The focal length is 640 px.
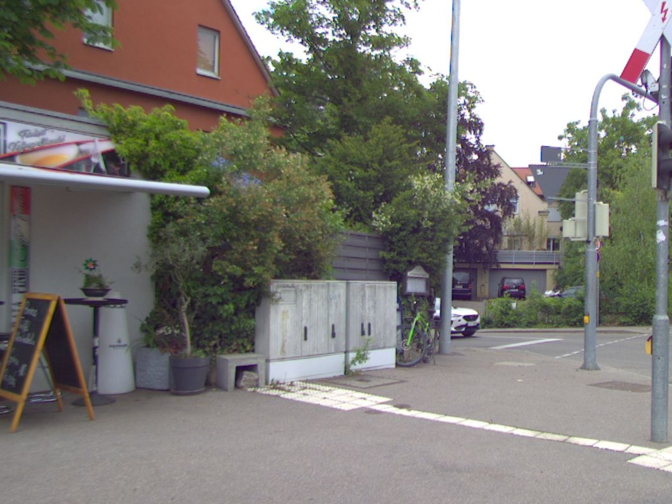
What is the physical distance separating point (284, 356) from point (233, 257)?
4.95 ft

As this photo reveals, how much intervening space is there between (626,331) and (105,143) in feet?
63.4

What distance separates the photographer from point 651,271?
2477 centimetres

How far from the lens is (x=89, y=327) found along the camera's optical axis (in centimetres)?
854

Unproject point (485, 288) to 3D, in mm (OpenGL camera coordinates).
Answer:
(11491, -2677, -47975)

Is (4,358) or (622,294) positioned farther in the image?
(622,294)

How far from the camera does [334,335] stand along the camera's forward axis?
946cm

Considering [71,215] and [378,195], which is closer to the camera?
[71,215]

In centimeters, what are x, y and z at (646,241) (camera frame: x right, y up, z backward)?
(1302, 45, -2538)

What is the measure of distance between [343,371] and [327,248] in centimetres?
179

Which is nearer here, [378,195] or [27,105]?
[27,105]

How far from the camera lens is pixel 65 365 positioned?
8.33m

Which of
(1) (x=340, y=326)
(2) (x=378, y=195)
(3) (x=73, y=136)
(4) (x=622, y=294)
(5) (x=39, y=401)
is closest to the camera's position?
(5) (x=39, y=401)

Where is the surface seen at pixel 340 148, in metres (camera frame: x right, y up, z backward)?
(0.12, 2.01, -13.18)

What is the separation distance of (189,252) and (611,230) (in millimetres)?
7550

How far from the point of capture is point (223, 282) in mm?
8784

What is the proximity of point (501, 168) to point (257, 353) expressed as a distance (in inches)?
1926

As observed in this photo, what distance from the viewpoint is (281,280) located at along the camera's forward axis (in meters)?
8.81

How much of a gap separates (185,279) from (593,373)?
6.86 meters

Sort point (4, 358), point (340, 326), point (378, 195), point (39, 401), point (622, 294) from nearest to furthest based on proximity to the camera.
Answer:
point (39, 401), point (4, 358), point (340, 326), point (378, 195), point (622, 294)

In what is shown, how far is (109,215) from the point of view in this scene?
8743mm

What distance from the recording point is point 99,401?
7.45 m

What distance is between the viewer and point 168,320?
8.90 metres
